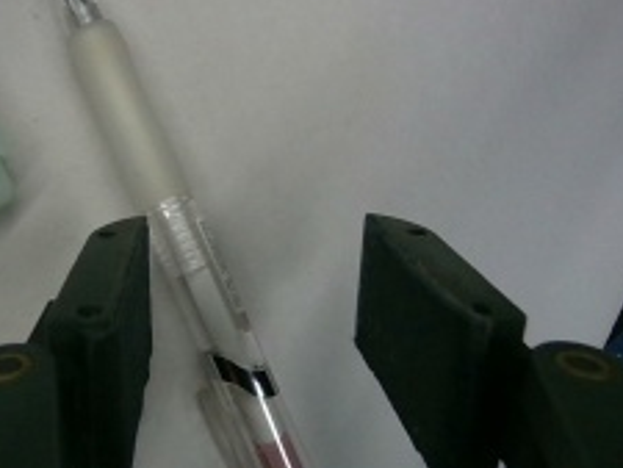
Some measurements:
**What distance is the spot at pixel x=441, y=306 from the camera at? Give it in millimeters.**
80 mm

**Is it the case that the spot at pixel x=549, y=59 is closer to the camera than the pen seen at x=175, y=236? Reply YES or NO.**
NO

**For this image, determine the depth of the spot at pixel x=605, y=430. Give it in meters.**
0.063 m

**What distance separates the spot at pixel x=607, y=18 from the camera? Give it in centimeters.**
17.5 cm

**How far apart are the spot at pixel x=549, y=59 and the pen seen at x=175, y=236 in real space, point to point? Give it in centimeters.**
11.1 cm

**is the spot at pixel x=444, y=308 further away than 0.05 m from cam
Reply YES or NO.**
YES

